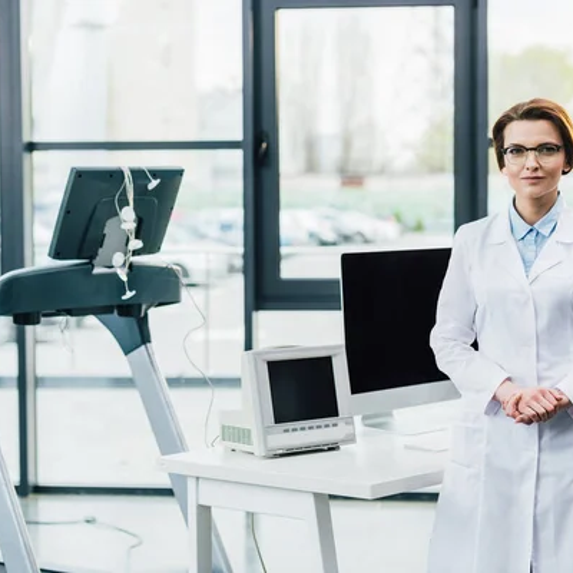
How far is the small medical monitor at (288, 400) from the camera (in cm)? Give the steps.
Opposite edges: (220, 417), (354, 417)
True size ~ 28.8 cm
Apparent size = 354 - 220 = 134 px
Focal length ~ 1220 px
Distance = focal length * true size / apparent size = 1220 * 28.8 / 134 = 262.2 cm
